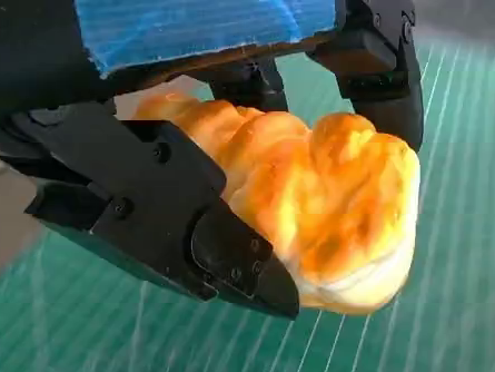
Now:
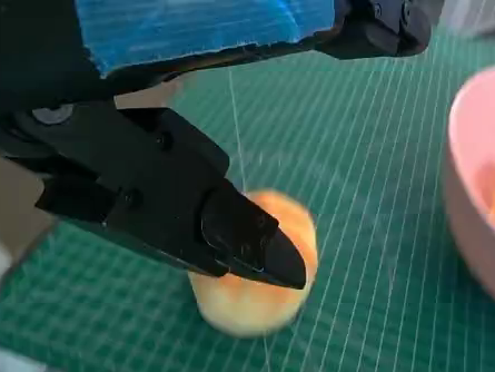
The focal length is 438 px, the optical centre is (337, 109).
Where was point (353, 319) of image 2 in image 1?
out of view
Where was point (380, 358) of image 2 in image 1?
out of view
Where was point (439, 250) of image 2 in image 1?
out of view
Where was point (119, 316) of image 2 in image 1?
out of view
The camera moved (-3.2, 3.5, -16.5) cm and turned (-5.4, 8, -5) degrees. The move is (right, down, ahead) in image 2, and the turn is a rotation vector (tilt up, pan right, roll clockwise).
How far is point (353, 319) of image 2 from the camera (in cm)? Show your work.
Same point in image 1: out of view, so can't triangulate
Depth by eye ≈ 25.3 cm
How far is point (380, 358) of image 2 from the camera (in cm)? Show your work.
Same point in image 1: out of view, so can't triangulate
Depth by eye ≈ 24.0 cm
